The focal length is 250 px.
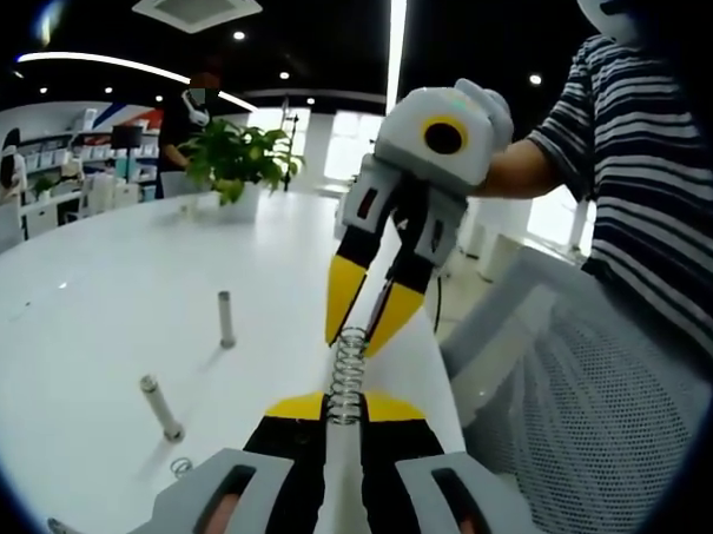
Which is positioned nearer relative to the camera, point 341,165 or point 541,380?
point 541,380

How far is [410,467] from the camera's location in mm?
47

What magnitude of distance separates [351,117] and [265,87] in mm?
1863

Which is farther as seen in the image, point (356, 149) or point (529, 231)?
point (356, 149)

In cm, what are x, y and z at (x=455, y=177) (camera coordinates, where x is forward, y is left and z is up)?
(15.0, -6.6, 6.0)

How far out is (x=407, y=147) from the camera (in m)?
0.145

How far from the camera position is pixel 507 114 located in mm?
123

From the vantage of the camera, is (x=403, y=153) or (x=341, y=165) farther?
(x=341, y=165)

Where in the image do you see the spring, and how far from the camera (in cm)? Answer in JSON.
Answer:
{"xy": [349, 377], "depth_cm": 11.6}

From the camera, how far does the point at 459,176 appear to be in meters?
0.148

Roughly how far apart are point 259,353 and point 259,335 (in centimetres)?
2.9

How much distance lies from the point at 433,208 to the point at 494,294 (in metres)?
0.162

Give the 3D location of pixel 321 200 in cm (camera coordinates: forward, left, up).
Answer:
(150.2, 21.7, 41.0)

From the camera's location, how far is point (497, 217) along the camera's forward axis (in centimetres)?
384.8

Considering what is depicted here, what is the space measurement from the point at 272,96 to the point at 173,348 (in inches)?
215.90

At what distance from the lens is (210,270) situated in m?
0.363

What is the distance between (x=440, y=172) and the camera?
6.02 inches

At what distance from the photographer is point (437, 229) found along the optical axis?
0.521 ft
